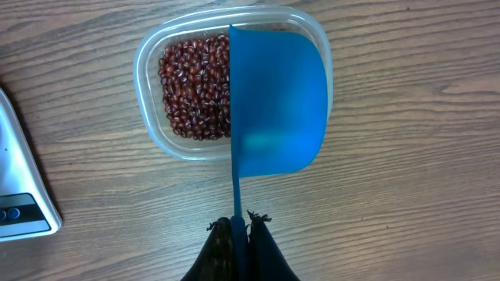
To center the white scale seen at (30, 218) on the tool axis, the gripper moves 24.7 centimetres left and 12.8 centimetres down.
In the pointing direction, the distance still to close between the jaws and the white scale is 14.7 centimetres.
